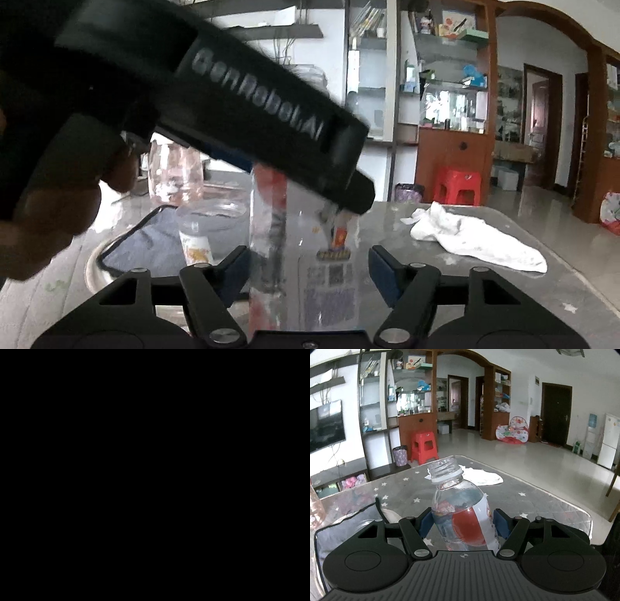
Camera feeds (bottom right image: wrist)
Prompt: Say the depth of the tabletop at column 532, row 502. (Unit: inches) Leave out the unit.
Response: 15.7

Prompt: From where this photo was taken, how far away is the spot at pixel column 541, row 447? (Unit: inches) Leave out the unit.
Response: 140.9

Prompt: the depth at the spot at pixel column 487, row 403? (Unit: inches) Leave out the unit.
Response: 138.7

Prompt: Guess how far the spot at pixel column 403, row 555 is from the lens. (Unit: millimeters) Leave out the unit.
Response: 56

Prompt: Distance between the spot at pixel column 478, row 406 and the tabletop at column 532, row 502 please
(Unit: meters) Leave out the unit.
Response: 4.648

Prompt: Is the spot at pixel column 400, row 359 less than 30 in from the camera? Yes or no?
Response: No.

